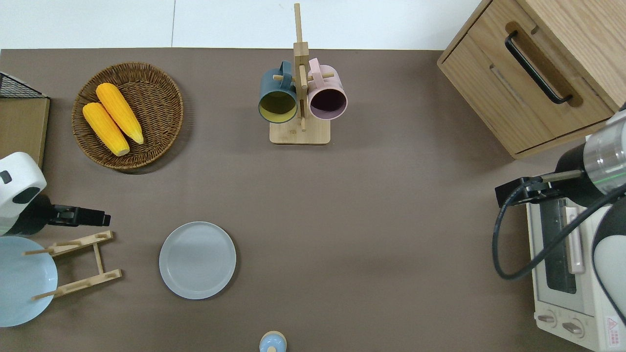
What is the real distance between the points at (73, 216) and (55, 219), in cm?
2.8
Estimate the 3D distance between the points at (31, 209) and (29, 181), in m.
0.065
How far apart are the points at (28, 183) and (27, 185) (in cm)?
0.2
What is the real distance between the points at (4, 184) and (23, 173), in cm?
2.6
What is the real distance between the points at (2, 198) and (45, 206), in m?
0.080
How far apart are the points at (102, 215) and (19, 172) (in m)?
0.151
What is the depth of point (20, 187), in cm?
46.0
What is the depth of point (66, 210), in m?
0.559
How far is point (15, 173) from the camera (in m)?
0.466
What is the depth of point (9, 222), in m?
0.473
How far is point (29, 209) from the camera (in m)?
0.502
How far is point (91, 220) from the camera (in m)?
0.573
